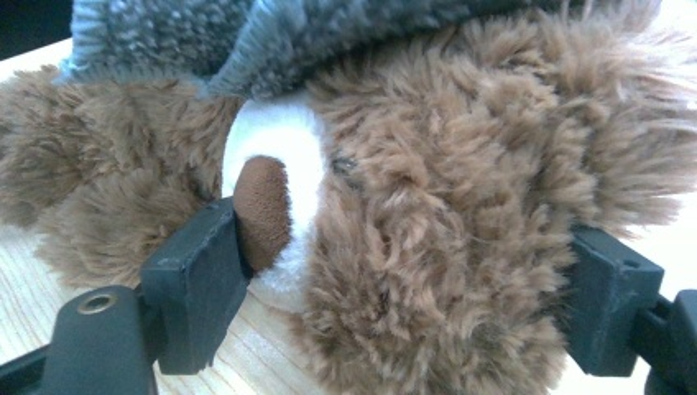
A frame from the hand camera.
Input: distance from camera to the shaggy brown plush animal at (461,188) in centimeters?
Output: 8
Input: Give me the depth of the surface at (457,232). (in centimeters)
Output: 8
Input: what depth is the surface at (446,25) at
(in centimeters)
Output: 8
Input: Can you see whether the surface at (160,229) or the surface at (510,259) is farther from the camera?
Output: surface at (160,229)
Input: How far is the surface at (548,116) from where the picture was taken in centimeters?
Output: 8
Input: Quick one: depth of the surface at (378,170) in centimeters?
Output: 8
Input: How far into the scene is the surface at (454,237), counting from the camera in centimeters?
Output: 8
